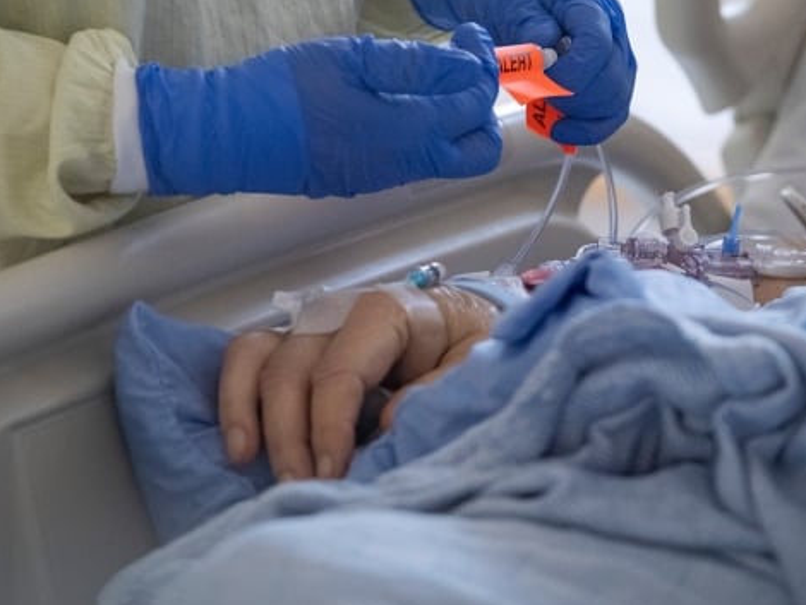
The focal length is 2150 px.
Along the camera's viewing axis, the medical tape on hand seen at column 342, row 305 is 1068 mm out.
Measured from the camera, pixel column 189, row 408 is 1018 mm away.
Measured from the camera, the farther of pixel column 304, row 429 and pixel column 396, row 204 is pixel column 396, row 204.
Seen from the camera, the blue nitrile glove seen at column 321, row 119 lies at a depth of 1087 mm.
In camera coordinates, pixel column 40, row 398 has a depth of 1013 mm.
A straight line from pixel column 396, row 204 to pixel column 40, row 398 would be 250 mm long.
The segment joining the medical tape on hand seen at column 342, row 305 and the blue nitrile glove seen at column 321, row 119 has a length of 96 mm.
